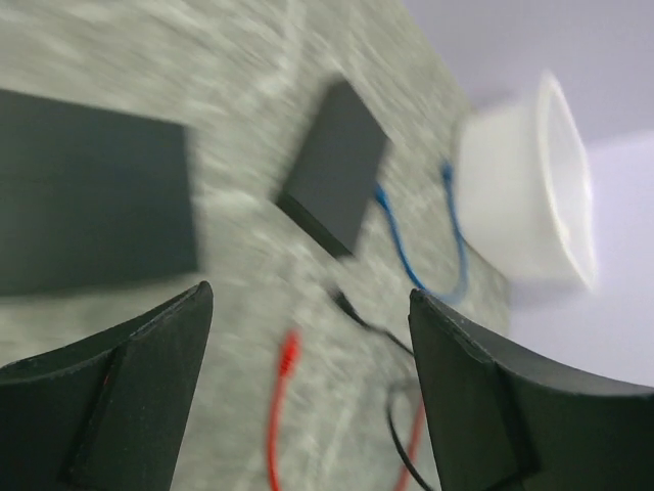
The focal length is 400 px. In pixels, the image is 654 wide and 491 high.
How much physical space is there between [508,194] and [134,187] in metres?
0.489

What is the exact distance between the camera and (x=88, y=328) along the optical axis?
0.228m

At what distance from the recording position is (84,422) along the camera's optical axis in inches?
2.86

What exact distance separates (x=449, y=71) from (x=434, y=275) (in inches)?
14.29

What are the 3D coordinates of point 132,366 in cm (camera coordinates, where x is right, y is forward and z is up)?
(-4.3, 8.9, -2.7)

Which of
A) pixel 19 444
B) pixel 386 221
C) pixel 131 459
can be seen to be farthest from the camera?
pixel 386 221

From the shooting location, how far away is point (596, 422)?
1.87 inches

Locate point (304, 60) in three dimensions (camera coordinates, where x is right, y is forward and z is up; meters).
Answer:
(-0.021, 0.395, 0.186)

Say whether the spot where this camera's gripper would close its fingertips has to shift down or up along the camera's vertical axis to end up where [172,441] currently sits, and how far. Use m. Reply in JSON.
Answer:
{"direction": "down", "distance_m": 0.037}

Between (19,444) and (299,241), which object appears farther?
(299,241)

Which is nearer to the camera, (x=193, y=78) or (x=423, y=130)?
(x=193, y=78)

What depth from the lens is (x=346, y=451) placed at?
0.382m

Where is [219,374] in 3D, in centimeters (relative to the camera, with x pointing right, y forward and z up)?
(-7.7, 28.8, -9.1)

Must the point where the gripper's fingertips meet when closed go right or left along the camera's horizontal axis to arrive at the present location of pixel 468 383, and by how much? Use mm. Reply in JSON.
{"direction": "right", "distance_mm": 37}

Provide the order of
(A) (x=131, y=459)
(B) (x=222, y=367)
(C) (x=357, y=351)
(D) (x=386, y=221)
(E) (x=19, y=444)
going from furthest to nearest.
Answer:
(D) (x=386, y=221)
(C) (x=357, y=351)
(B) (x=222, y=367)
(A) (x=131, y=459)
(E) (x=19, y=444)

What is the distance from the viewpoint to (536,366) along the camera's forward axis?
0.257ft

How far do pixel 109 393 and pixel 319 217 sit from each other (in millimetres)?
276

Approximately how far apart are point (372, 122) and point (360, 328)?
8.66 inches

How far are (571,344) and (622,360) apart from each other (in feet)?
0.255

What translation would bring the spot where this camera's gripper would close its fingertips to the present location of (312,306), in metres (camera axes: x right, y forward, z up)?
(-0.006, 0.218, -0.036)

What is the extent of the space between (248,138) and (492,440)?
0.302 meters

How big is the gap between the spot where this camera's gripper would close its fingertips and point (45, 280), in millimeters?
139

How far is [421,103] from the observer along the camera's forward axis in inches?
23.00

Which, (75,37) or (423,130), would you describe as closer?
(75,37)

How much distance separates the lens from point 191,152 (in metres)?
0.261

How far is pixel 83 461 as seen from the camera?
73 mm

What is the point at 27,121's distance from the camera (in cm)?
19.4
